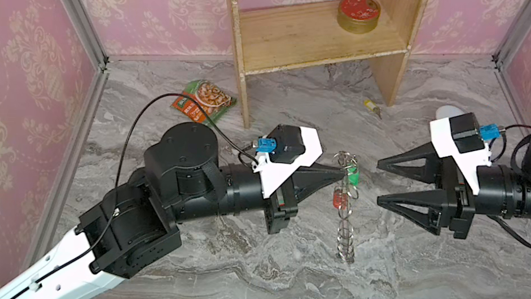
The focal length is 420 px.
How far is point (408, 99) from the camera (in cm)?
114.1
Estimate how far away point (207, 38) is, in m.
1.22
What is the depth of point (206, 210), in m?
0.46
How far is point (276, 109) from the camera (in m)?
1.12
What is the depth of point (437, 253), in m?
0.87
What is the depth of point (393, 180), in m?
0.98
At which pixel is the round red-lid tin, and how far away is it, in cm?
(359, 14), 98.0 cm
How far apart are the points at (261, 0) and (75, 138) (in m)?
0.62
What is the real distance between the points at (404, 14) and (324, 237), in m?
0.52
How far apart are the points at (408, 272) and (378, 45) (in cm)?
48.9
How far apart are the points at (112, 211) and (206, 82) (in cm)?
74.8
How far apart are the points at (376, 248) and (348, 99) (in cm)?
40.9
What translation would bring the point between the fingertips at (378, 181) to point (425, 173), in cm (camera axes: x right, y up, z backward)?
6.4, 0.7, -1.6
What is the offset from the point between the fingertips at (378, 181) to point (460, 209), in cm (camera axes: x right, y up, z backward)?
7.0, -1.6, 7.2
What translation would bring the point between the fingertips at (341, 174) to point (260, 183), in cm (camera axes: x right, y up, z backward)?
-9.8, -0.1, 5.2
